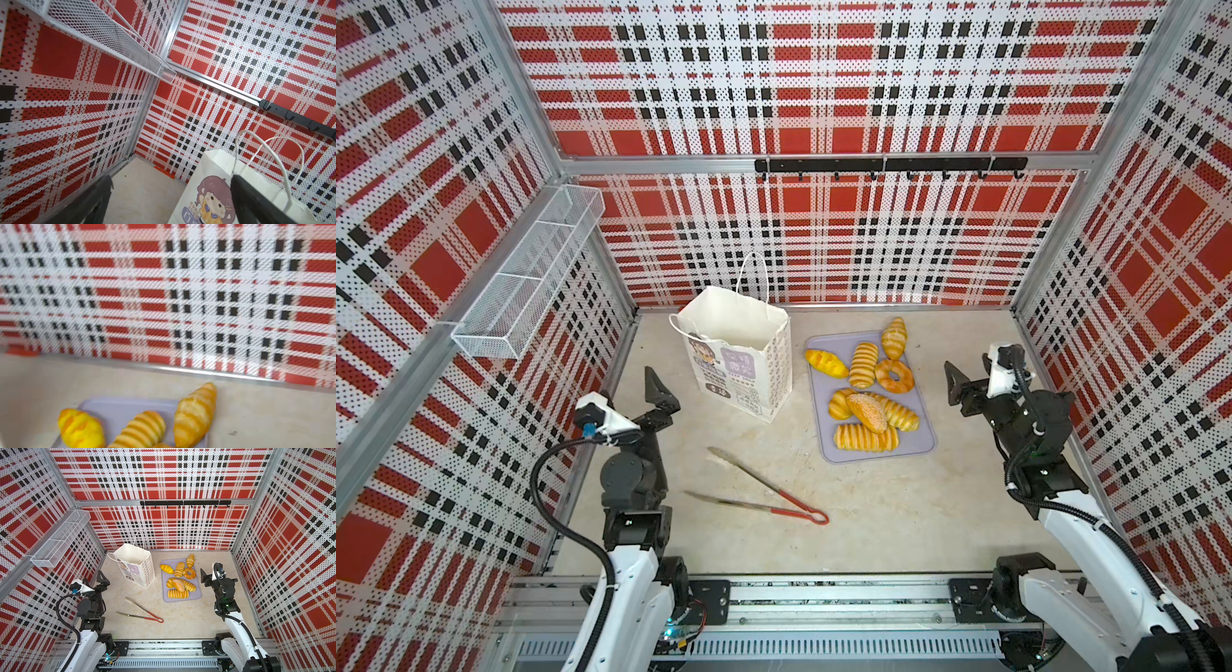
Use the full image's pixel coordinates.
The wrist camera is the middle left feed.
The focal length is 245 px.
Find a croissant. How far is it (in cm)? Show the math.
Location: (193, 413)
Edges: (176, 409), (212, 420)
Size in the image = √((212 − 176)² + (420 − 409)²) = 38 px
Real size ≈ 6.3 cm
Distance from the camera = focal length × real size ÷ size in the image = 245 × 6.3 ÷ 38 = 40.6 cm
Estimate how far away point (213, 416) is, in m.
0.435
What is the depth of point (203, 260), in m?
0.511
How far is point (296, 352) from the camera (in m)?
0.555
